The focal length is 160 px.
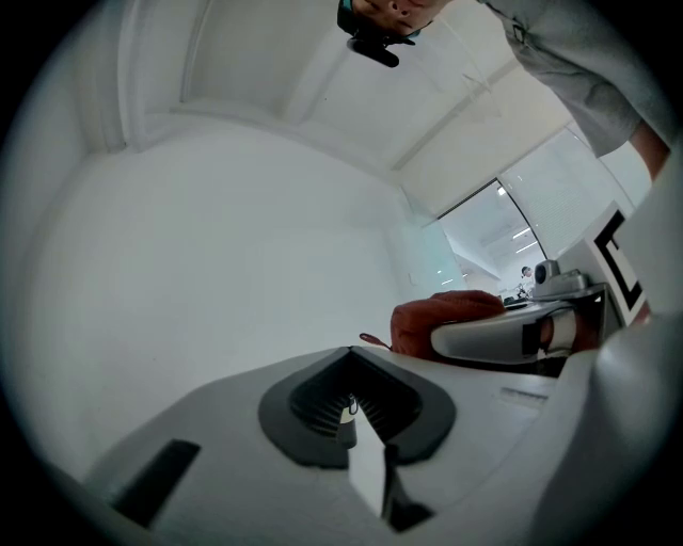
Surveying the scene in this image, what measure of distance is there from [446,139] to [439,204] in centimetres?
96.2

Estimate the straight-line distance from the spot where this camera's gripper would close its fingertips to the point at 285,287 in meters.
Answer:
0.544

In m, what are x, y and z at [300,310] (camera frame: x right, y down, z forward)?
(-0.167, 0.154, 0.596)

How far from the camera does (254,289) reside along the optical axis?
538mm

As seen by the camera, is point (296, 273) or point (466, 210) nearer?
point (296, 273)

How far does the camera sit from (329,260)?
75.7cm

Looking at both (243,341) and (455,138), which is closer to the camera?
(243,341)

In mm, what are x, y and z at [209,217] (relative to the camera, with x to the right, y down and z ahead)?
(-551, -222, 530)

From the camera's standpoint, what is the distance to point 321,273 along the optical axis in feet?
2.327

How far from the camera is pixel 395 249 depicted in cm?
107.8

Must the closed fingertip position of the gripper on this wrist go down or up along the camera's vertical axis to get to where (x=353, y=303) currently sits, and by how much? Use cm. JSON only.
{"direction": "down", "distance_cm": 9.7}

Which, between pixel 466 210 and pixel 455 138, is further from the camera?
pixel 466 210

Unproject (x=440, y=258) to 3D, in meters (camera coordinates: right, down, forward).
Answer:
(0.933, -0.119, 1.419)

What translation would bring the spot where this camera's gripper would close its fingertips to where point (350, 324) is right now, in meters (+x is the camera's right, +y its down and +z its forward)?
(0.021, 0.182, 0.569)

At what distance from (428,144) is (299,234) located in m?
2.456

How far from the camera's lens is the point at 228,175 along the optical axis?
640mm

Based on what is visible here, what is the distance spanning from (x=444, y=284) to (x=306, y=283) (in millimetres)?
1205

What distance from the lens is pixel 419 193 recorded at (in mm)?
2137

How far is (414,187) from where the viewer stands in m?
2.163

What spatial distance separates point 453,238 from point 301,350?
299.0 centimetres

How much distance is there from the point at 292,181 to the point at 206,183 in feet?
1.513

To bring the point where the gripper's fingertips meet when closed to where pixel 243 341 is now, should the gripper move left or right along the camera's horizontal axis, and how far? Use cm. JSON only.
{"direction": "left", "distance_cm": 33.6}

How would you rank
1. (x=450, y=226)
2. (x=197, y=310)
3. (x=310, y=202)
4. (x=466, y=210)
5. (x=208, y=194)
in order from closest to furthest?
(x=197, y=310)
(x=208, y=194)
(x=310, y=202)
(x=466, y=210)
(x=450, y=226)

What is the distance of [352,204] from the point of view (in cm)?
104.0

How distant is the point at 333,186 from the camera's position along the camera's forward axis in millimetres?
1020

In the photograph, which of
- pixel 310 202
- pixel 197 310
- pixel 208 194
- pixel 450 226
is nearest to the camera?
pixel 197 310

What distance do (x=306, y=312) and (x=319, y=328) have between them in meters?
0.081
